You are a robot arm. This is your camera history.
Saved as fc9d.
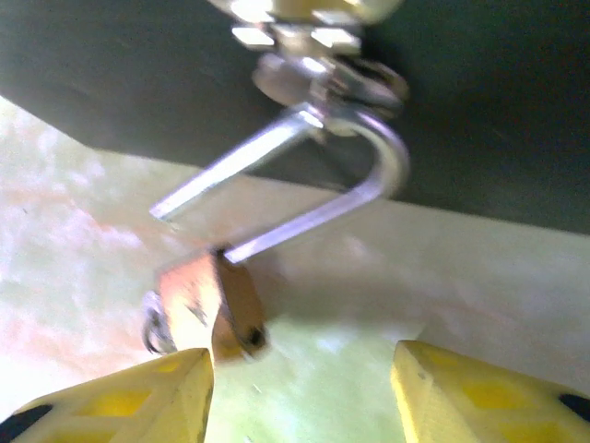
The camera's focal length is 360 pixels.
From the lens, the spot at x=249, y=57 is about 0.06 m away.
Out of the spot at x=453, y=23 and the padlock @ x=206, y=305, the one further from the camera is the padlock @ x=206, y=305.
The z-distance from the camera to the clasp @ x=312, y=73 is 0.06 m.
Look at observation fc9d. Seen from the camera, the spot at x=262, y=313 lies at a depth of 0.11 m.
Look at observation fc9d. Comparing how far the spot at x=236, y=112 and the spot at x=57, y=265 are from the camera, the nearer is the spot at x=236, y=112.
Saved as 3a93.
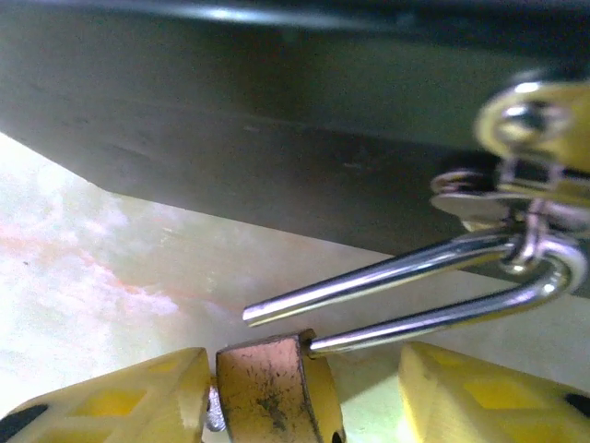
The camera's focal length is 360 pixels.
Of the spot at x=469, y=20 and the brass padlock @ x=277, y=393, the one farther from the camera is the brass padlock @ x=277, y=393.
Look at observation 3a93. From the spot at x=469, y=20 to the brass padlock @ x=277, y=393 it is 0.08 m.
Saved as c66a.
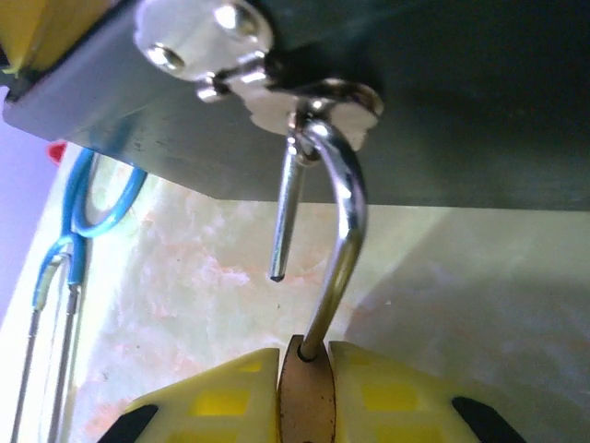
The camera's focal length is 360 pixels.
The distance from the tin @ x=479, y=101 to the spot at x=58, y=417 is 0.29 m.
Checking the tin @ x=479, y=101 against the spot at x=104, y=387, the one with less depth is the tin @ x=479, y=101.
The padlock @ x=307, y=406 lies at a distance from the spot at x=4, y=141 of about 0.55 m.
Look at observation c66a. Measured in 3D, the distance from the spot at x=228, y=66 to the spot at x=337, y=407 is 0.06 m.
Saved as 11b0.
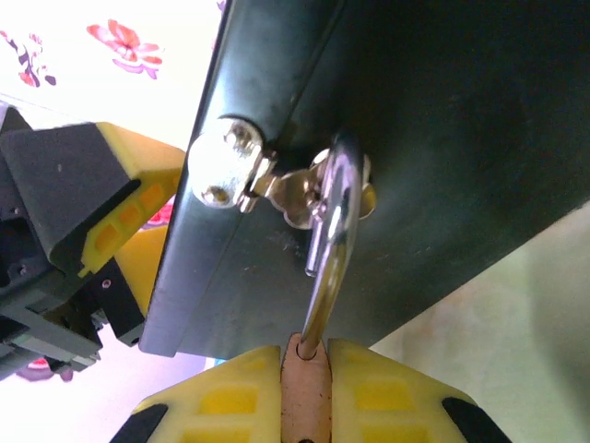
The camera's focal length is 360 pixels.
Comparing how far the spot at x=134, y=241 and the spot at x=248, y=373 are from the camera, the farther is the spot at x=134, y=241.
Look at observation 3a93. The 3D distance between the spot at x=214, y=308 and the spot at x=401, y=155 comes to 0.08 m.
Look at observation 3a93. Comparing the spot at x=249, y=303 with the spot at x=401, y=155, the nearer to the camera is the spot at x=401, y=155.
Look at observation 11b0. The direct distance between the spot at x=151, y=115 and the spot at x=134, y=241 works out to 0.53 m.
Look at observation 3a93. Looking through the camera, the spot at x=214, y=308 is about 0.11 m away.
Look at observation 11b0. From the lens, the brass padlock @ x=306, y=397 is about 0.07 m away.
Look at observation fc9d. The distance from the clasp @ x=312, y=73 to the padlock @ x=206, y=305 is 0.06 m.
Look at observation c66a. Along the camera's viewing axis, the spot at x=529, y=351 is 0.08 m out.
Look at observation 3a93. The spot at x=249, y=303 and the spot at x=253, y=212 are 0.03 m apart.
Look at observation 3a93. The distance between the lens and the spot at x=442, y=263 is 0.06 m.
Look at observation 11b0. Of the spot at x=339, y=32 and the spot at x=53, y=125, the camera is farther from the spot at x=53, y=125.
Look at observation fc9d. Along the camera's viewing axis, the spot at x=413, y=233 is 0.10 m out.
